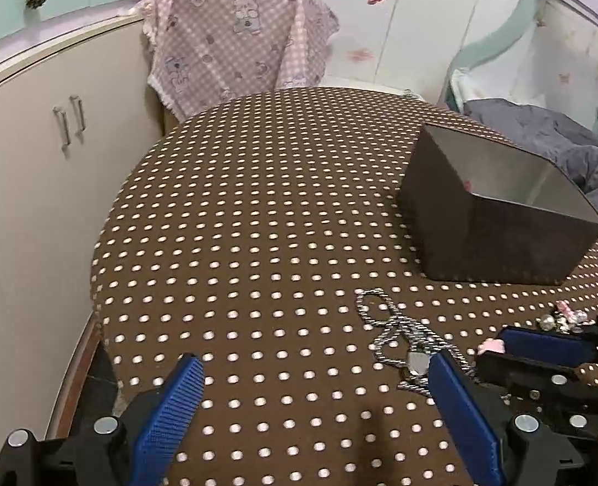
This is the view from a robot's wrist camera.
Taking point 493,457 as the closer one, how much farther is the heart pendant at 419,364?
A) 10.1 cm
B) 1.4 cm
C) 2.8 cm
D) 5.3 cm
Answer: A
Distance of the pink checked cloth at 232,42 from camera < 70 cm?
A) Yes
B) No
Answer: B
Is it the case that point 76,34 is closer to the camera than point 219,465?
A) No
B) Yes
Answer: A
